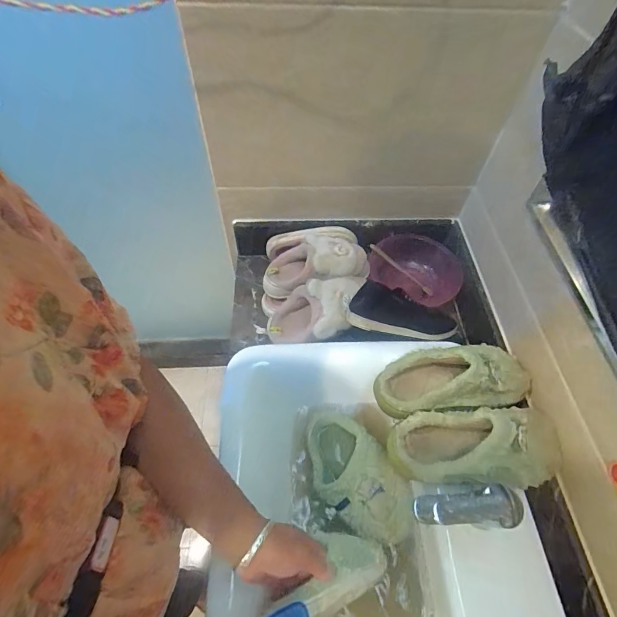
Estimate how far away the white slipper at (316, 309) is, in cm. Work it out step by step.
Opposite edges: (271, 341), (365, 279)
Actual span parallel to the image plane ~ 21.5 cm
Span in the image = sqrt((365 - 271)**2 + (341 - 279)**2) = 113 px
Focal length ~ 360 px
Distance = focal length * actual span / span in the image = 360 * 21.5 / 113 = 68.5 cm
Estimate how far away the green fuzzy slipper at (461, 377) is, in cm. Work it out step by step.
Opposite edges: (373, 391), (528, 374)
Actual span parallel to the image plane ~ 24.9 cm
Span in the image = sqrt((528 - 373)**2 + (391 - 374)**2) = 156 px
Distance = focal length * actual span / span in the image = 360 * 24.9 / 156 = 57.5 cm
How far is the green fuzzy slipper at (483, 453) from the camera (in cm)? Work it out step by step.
Opposite edges: (386, 447), (559, 447)
Actual span parallel to the image plane ~ 24.3 cm
Span in the image = 559 - 386 = 173 px
Distance = focal length * actual span / span in the image = 360 * 24.3 / 173 = 50.6 cm
